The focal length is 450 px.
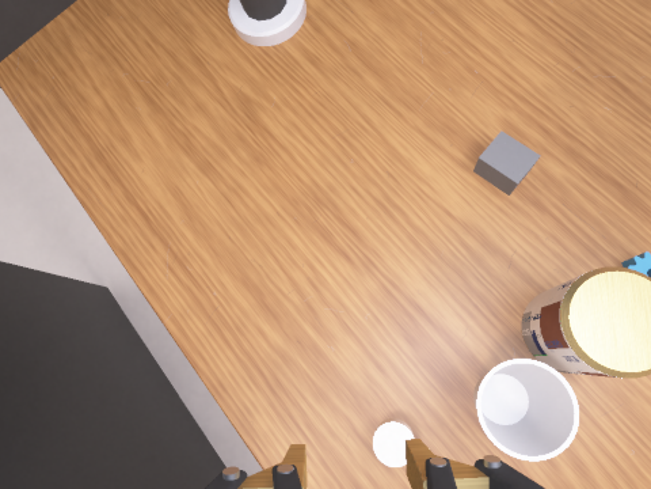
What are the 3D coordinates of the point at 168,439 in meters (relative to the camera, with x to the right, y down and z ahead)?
(-0.321, 0.399, 0.927)

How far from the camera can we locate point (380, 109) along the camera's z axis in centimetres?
48.7

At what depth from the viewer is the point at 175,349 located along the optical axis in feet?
3.72

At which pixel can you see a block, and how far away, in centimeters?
(505,163), 41.9 centimeters

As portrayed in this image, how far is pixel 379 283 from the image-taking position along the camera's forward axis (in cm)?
44.2

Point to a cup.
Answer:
(526, 409)

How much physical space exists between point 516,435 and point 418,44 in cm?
39.8

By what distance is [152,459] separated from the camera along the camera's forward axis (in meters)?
0.83

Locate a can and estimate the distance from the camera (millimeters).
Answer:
(604, 325), 303 millimeters

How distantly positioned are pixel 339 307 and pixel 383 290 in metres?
0.04

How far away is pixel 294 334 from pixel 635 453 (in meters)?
0.30

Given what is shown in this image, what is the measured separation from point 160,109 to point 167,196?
4.32 inches

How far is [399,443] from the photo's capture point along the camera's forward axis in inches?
15.08

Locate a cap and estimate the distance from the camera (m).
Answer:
(392,442), 0.384 m

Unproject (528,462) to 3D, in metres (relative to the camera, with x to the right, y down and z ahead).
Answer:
(0.172, 0.185, 0.387)

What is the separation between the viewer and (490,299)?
0.42 meters

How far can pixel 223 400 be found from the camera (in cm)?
43.8

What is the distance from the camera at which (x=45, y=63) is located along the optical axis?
22.50 inches
